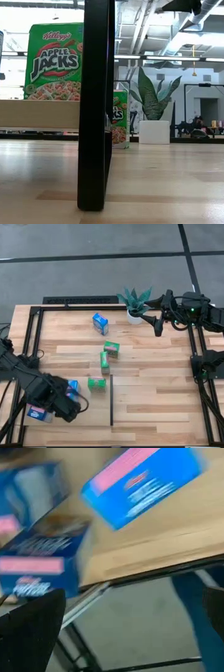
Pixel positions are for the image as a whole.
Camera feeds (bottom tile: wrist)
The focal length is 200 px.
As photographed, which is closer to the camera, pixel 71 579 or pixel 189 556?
pixel 71 579

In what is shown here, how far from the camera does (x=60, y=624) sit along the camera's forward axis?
0.319 feet

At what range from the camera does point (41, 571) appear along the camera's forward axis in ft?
0.594

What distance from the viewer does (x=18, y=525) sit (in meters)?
0.152

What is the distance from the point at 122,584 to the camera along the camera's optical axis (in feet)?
1.236

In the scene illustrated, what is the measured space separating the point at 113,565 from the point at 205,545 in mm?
160

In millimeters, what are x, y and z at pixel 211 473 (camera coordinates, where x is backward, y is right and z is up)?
(-271, 135, 118)

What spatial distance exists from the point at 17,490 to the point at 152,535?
0.741 ft

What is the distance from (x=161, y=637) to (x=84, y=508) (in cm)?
128.4

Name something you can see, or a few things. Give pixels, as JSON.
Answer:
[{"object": "upright blue cereal box", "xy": [143, 482]}]

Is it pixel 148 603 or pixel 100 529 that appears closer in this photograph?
pixel 100 529

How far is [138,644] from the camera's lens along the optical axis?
1.416m

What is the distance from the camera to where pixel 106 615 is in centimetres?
128.3

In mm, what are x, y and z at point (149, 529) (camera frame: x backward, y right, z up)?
(-324, 59, 49)

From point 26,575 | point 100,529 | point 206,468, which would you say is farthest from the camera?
point 100,529

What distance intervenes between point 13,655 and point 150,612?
125.3 cm

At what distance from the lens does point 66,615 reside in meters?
0.328

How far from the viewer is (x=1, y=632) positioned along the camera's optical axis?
0.061 metres
